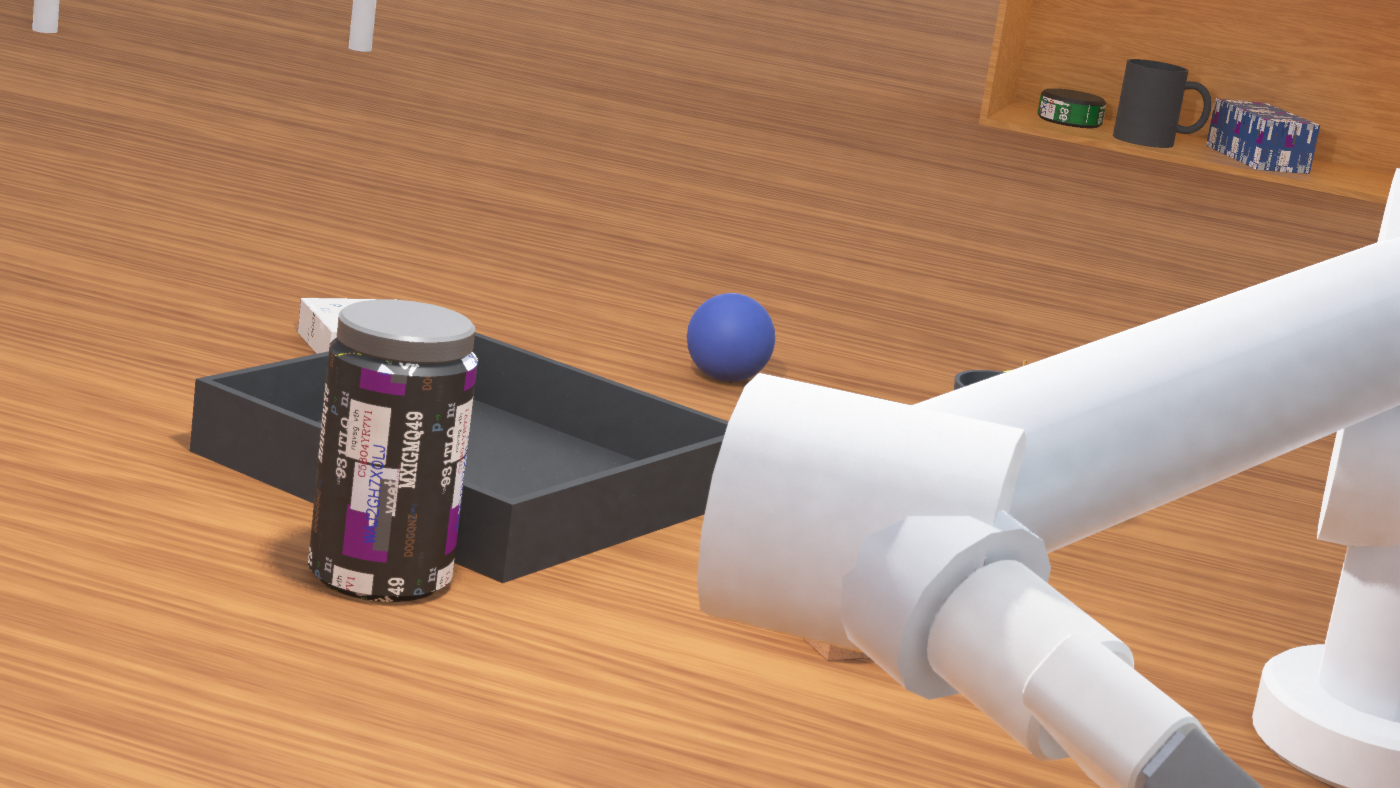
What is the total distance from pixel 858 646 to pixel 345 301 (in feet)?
2.910

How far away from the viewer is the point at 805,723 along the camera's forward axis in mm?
1257

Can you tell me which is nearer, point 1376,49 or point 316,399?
point 316,399

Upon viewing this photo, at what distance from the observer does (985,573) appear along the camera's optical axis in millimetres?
948

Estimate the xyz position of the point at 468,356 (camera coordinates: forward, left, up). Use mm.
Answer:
(1321, 126, 20)

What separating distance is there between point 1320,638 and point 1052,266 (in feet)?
3.010

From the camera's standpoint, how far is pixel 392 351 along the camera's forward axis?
1.288 m

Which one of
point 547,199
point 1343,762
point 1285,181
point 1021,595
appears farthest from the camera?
point 1285,181

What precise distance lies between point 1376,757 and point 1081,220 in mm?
1384

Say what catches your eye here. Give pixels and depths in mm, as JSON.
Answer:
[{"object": "jar", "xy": [393, 450], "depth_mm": 1300}]

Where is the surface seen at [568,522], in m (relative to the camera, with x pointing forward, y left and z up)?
(1.418, 0.077, -0.075)

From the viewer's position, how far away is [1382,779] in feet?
4.125

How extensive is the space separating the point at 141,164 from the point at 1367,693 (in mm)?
1340

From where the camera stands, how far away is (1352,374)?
1.156 m

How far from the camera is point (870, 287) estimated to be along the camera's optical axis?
217.3 centimetres

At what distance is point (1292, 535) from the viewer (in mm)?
1665

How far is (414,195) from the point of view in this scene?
226.8cm

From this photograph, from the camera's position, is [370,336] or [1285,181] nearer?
[370,336]
